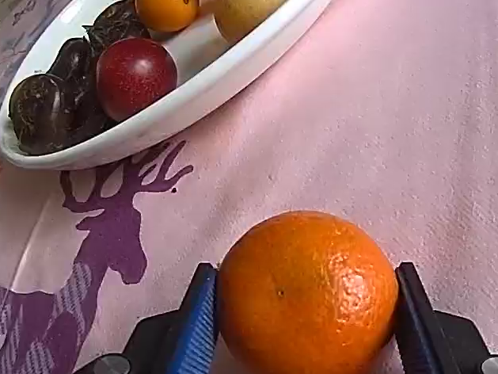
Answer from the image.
**The spot occupied by the orange located at (306, 287) is where the white oval dish located at (214, 69) needs to end up; what move in the camera's left/right, up/down and forward/back directions gets it there? In metres, please. A rough figure will do.**
right by 0.03m / down by 0.06m / back by 0.07m

**Would a finger opening of 0.067m be too small for the orange located at (306, 287)? Write 1 for yes and 0 for no.**
0

